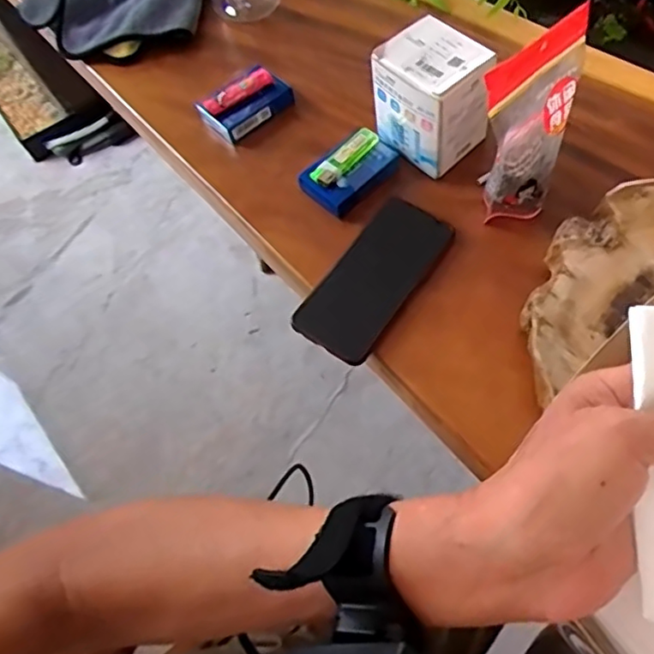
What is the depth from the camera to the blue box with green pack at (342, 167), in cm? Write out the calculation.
Opposite edges: (315, 201), (382, 141)
Real size across the line of sight ~ 9.0 cm
Size in pixels = sqrt((382 - 315)**2 + (201 - 141)**2) = 90 px
Focal length ~ 600 px
Depth = focal length * real size / size in pixels = 600 * 9.0 / 90 = 60.0 cm
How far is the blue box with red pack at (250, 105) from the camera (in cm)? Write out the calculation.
Opposite edges: (210, 127), (279, 78)
Real size across the line of sight ~ 9.1 cm
Size in pixels = sqrt((279 - 210)**2 + (127 - 78)**2) = 85 px
Depth = focal length * real size / size in pixels = 600 * 9.1 / 85 = 64.2 cm
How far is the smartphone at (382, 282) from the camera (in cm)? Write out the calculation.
Opposite edges: (424, 211), (321, 347)
Real size across the line of sight ~ 15.4 cm
Size in pixels = sqrt((424 - 321)**2 + (347 - 211)**2) = 171 px
Depth = focal length * real size / size in pixels = 600 * 15.4 / 171 = 54.0 cm
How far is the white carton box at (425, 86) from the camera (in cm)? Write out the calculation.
Opposite edges: (432, 15), (432, 179)
Real size across the line of sight ~ 16.3 cm
Size in pixels = 179 - 15 = 164 px
Depth = focal length * real size / size in pixels = 600 * 16.3 / 164 = 59.6 cm
